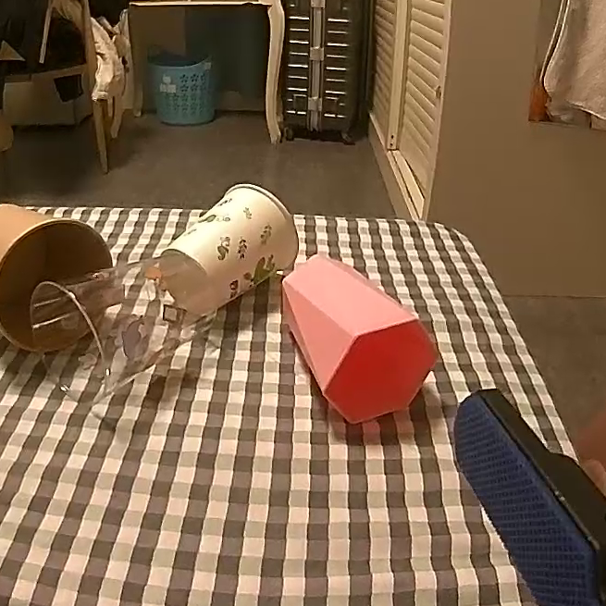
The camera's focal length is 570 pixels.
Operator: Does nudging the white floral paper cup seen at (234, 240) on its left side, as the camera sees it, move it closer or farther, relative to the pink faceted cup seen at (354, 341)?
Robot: closer
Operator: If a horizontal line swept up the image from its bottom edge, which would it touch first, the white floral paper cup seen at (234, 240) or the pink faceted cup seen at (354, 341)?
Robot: the pink faceted cup
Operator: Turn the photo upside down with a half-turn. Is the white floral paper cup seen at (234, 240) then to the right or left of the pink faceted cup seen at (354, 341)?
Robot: right
